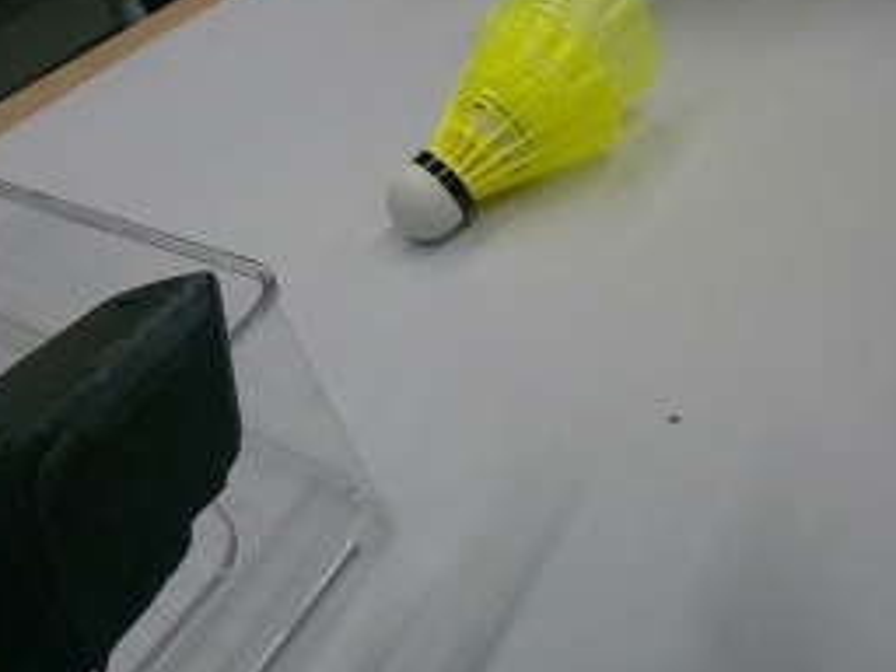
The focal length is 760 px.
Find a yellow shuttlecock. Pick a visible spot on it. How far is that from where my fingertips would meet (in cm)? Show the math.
Where the fingertips would meet: pixel (596, 353), depth: about 11.2 cm
Yellow shuttlecock: pixel (561, 64), depth: about 25.7 cm
Ahead = object depth - fingertip depth = 25.7 - 11.2 = 14.5 cm
Right of the fingertips: about 0.1 cm
Down from the fingertips: about -9.5 cm
Distance = sqrt(ahead^2 + right^2 + down^2) = sqrt(14.5^2 + 0.1^2 + (-9.5)^2) = 17.3 cm
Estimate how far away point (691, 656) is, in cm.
15.6
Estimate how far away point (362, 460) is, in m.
0.205
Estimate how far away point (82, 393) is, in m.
0.069
